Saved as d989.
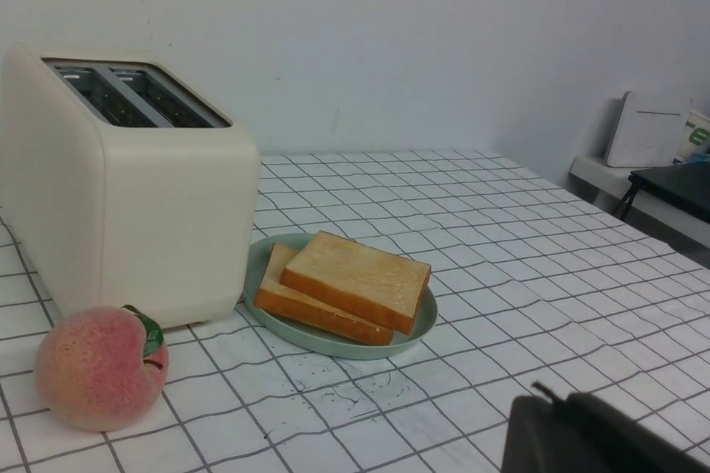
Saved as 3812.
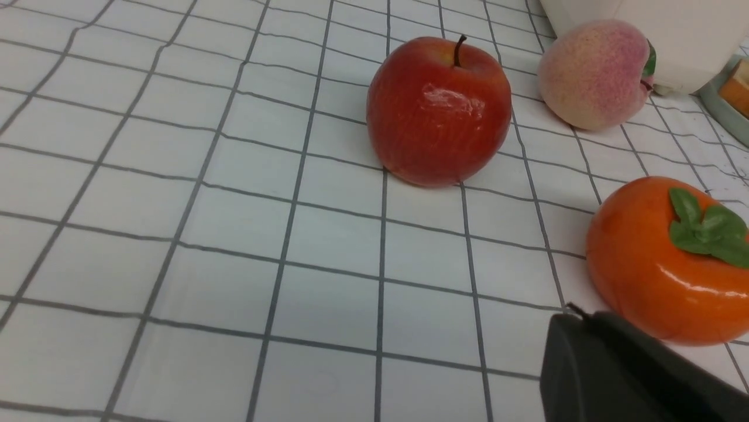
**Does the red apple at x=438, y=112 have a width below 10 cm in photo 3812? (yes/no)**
yes

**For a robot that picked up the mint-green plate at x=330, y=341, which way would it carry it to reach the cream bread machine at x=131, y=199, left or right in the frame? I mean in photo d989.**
left

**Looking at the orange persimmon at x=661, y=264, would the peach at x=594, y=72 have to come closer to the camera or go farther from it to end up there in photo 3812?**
closer

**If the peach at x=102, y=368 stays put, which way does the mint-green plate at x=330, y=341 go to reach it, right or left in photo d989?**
left

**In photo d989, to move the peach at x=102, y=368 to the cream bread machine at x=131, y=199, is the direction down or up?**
up

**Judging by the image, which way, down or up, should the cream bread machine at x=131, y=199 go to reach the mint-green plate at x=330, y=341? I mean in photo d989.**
down

